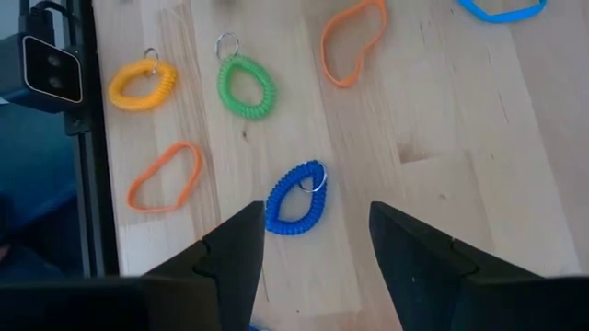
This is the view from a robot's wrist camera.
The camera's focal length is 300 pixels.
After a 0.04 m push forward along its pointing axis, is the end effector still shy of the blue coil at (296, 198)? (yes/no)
Yes

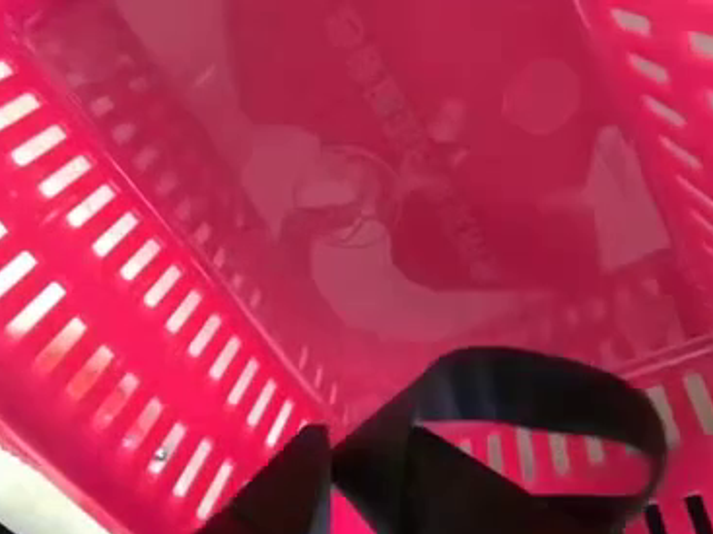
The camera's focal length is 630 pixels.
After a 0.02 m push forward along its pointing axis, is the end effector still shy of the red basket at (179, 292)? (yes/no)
Yes

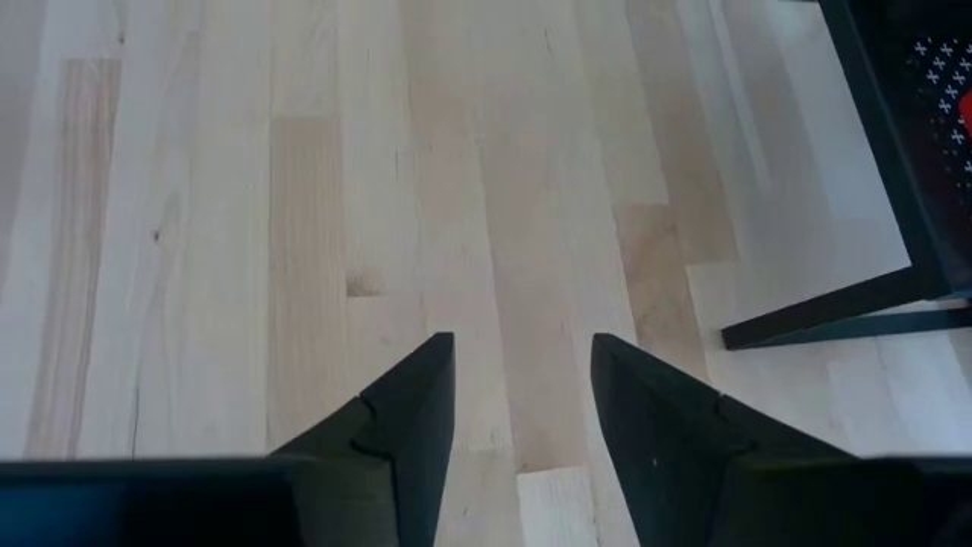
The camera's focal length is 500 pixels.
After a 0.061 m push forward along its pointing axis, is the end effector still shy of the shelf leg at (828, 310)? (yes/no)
Yes

